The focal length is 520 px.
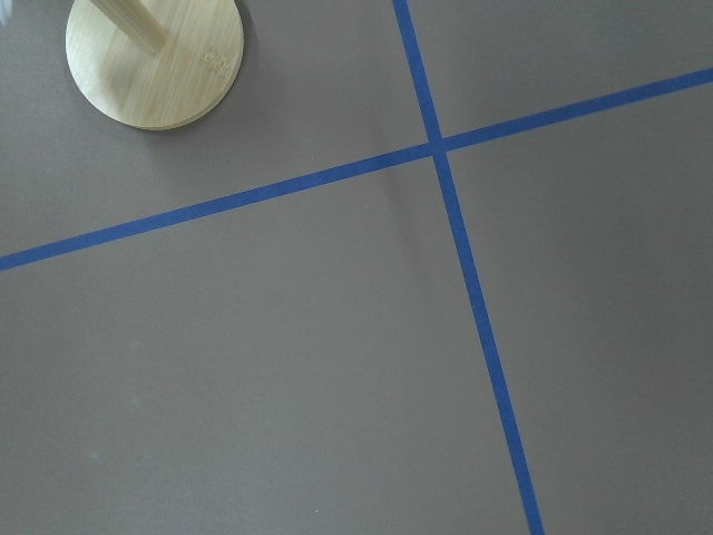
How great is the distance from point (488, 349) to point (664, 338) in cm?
12.6

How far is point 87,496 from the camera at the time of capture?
389 mm

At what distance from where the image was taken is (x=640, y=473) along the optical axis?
1.227ft

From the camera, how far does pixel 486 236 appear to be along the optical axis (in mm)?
376

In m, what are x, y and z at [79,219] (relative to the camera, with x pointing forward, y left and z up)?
(0.387, 0.207, 0.039)

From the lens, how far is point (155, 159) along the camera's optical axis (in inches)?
15.11

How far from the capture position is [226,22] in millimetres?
369

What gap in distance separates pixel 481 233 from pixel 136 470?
1.021 ft

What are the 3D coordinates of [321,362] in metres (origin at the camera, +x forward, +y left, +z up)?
(0.382, 0.026, -0.068)

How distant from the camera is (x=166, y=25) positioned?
36.9 centimetres

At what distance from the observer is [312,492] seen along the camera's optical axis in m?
0.38

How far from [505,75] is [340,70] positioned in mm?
119

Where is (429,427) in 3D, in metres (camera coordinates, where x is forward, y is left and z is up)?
(0.379, -0.053, -0.115)

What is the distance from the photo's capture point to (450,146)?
376 mm

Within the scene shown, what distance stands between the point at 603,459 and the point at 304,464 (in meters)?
0.22

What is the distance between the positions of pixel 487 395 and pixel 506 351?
1.36 inches

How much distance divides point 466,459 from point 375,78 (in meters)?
0.28

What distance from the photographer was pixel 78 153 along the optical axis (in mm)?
386
